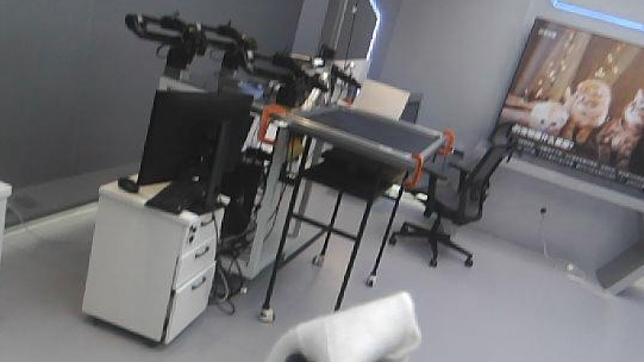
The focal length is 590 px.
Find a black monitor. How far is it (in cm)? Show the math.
Location: (199, 129)
Edges: (187, 181), (206, 93)
Apparent span = √((206 - 187)² + (181 - 93)²) = 90 px
True span ≈ 39.4 cm
Distance = focal length · true span / apparent span = 590 · 39.4 / 90 = 258.3 cm
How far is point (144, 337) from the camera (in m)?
2.645
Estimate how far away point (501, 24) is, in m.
5.206
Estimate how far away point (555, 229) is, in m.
5.365
